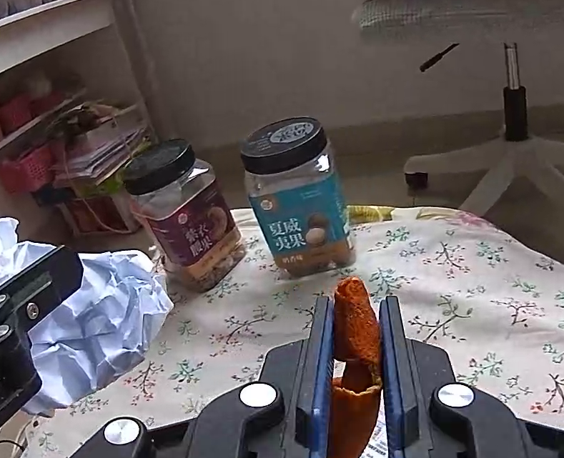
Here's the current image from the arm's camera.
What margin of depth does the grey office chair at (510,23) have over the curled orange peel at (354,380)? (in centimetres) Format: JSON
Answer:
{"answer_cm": 39.1}
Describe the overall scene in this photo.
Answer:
A black two-fingered gripper holds an orange, dried-looking piece above a surface covered with a floral cloth. Two clear containers with black lids and a crumpled pale blue item rest on the cloth. Behind them are a cluttered shelf, a plain wall and the base of a swivel chair.
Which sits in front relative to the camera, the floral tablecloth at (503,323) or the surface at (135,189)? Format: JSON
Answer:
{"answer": "floral tablecloth at (503,323)"}
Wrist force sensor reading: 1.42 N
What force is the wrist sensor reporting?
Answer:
1.42 N
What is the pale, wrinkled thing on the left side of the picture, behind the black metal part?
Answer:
Crumpled light blue paper or cloth
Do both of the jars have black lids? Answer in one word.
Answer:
Yes
